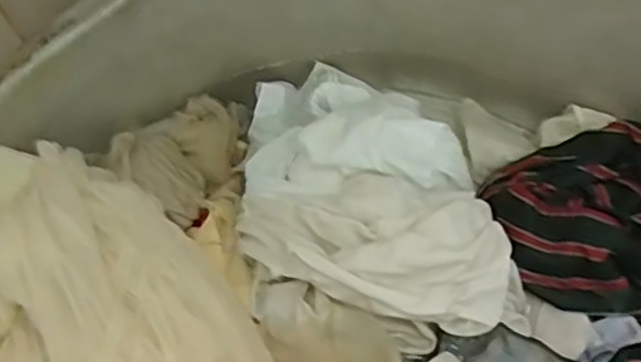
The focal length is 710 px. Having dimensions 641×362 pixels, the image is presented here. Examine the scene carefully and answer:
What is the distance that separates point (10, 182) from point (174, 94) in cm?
16.7

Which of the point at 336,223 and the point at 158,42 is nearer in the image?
the point at 336,223

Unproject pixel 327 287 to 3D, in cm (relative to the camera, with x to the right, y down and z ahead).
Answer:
(0.5, 6.9, 46.5)

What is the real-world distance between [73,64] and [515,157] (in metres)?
0.338

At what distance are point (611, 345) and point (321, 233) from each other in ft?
0.676

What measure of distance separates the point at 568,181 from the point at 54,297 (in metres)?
0.354

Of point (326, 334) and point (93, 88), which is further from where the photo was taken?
point (93, 88)

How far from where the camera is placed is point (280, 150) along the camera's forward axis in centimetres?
54.7

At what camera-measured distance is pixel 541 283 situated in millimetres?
495

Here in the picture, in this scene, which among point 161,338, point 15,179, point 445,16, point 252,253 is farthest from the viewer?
point 445,16

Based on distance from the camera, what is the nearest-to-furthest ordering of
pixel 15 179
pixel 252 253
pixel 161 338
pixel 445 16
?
pixel 161 338
pixel 15 179
pixel 252 253
pixel 445 16

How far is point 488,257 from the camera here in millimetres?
457

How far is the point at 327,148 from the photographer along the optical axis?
1.660ft

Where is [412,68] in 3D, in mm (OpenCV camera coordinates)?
(79, -97, 614)

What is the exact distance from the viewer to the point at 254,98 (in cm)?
58.9

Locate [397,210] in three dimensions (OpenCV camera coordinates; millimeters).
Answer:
(51, 20, 472)

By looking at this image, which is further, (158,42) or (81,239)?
(158,42)

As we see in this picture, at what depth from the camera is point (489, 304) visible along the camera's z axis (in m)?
0.462

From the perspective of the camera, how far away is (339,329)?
1.567ft

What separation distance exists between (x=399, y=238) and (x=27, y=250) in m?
0.224

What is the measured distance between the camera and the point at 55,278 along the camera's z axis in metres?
0.405

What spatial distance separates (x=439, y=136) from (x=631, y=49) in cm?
15.0

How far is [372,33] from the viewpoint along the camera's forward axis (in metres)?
0.593
